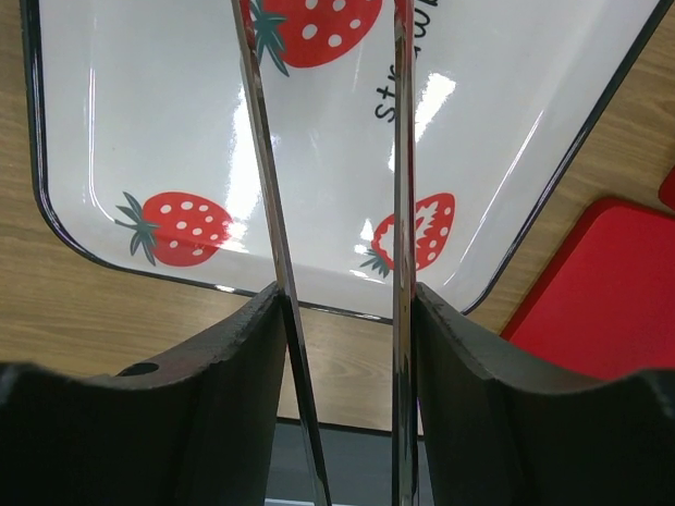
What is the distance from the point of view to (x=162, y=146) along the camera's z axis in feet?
0.734

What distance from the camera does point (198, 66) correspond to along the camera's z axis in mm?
204

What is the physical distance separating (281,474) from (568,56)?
0.408 m

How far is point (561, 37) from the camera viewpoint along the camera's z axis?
20.5 centimetres

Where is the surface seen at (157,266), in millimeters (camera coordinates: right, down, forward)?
(-106, 8, 253)

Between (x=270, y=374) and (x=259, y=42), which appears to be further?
(x=259, y=42)

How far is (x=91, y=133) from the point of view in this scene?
0.217 meters

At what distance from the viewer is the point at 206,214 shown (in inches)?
9.76

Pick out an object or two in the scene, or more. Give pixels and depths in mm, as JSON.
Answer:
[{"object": "tray", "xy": [136, 123], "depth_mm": 216}]

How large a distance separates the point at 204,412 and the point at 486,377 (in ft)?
0.158

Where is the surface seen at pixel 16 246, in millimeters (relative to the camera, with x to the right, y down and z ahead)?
(-191, -4, 256)

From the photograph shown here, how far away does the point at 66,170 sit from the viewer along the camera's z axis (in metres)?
0.223

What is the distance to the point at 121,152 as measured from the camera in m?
0.224

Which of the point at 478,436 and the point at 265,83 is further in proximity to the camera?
the point at 265,83

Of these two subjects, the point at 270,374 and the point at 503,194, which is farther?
the point at 503,194

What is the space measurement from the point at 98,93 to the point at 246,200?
0.088m

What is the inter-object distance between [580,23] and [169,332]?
307 millimetres

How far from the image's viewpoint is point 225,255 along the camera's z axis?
26.3cm
